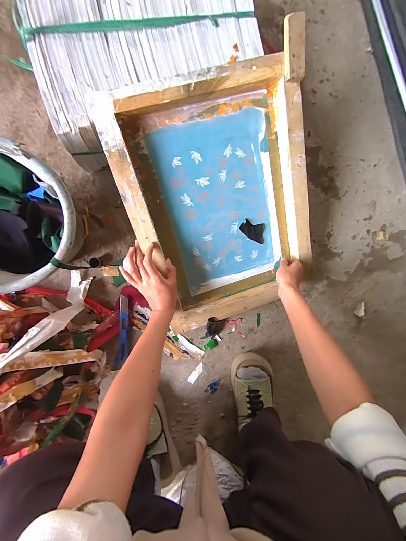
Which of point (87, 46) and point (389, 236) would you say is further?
point (389, 236)

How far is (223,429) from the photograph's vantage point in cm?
53.1

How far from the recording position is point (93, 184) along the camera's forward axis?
0.489 meters

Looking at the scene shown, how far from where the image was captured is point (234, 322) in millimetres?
528

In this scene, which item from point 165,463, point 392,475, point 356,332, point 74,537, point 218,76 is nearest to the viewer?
point 74,537

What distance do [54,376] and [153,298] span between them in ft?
0.785

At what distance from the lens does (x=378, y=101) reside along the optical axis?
57.5cm

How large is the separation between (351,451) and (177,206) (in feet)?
1.459

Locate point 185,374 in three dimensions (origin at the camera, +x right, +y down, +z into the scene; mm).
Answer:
(-43, 263, 512)

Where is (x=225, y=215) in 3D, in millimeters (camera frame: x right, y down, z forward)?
(52, -123, 458)

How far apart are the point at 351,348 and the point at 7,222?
854mm

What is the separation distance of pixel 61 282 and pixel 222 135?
0.486 m

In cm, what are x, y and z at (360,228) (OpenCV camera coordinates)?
(44.4, -11.9, 56.9)

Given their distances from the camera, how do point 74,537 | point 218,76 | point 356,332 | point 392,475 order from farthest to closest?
point 356,332 > point 218,76 > point 392,475 > point 74,537

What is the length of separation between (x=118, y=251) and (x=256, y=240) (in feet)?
1.089

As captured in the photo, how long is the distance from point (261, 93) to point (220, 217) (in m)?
0.246

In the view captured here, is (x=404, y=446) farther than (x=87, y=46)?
No

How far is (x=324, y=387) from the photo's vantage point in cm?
29.2

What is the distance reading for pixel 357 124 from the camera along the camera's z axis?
571 millimetres

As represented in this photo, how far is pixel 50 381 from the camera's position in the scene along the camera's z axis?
0.385 metres

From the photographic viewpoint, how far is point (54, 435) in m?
0.407

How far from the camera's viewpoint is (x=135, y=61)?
37.4 cm

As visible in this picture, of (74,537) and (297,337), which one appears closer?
(74,537)
